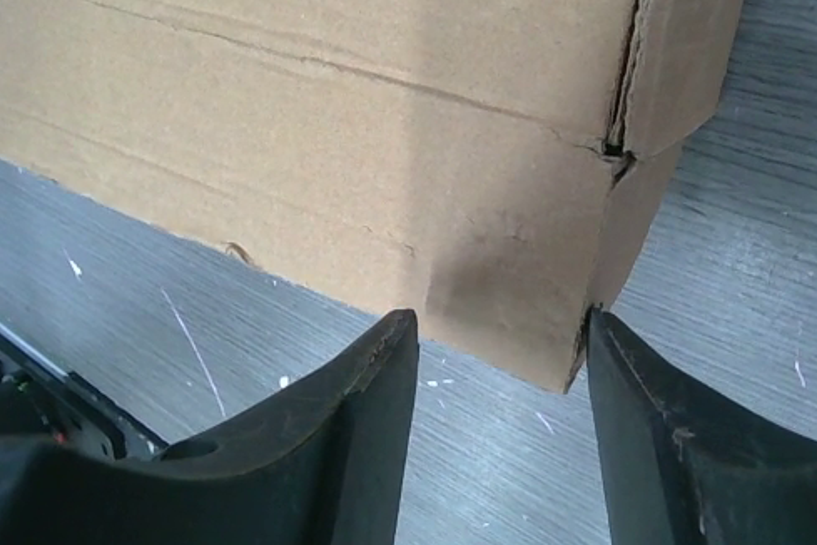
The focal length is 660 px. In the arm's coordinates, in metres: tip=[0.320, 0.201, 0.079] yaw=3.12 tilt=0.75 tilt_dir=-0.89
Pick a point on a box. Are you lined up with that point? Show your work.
Box: at (401, 67)
Where the gripper would land, going straight down: (500, 317)
Gap right in the image ~ -0.024 m
Gap up in the image ~ 0.055 m
Image right, in the arm's axes = (cos(yaw), sin(yaw)) = (cos(3.12), sin(3.12)) = (-1.000, 0.022)
Image up, in the arm's axes = (-sin(yaw), cos(yaw)) = (-0.022, -1.000)
Move = gap right * image right + gap up * image up = -0.024 * (-1.000, 0.022) + 0.055 * (-0.022, -1.000) = (0.023, -0.056) m
Goal = tip + move = (0.320, 0.201) + (0.023, -0.056) = (0.343, 0.145) m
Distance to move = sqrt(0.023**2 + (-0.056)**2) = 0.061 m
Lined up (within 0.02 m)? 0.061 >= 0.02, so no
